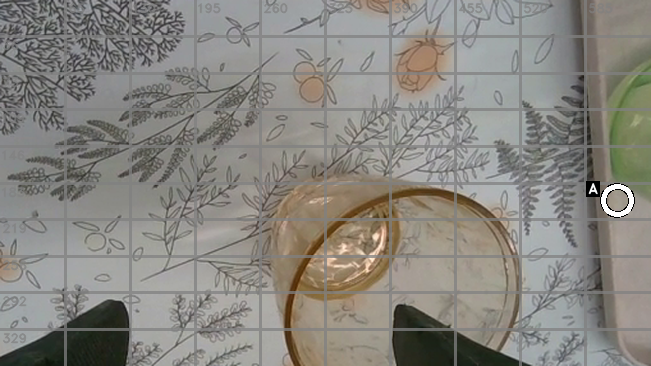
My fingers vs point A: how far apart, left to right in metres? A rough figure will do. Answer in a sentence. The off-center distance of point A from the gripper centerline is 0.17 m to the right.
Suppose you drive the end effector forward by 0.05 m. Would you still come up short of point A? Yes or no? Yes
